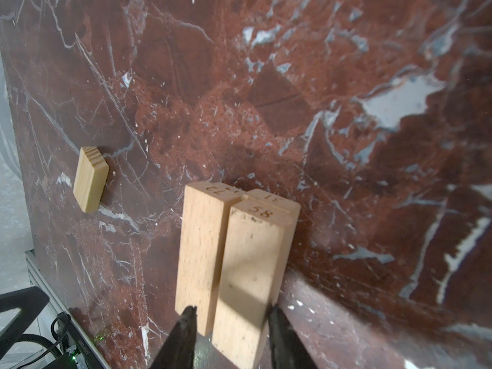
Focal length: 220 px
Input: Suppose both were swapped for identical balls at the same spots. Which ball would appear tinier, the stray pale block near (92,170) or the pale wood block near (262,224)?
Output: The stray pale block
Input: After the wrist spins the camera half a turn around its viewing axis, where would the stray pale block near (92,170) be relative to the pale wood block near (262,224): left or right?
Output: Right
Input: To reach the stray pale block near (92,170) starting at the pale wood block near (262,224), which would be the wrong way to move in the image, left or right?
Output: Right
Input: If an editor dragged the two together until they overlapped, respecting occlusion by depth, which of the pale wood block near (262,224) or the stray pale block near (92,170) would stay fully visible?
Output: The pale wood block
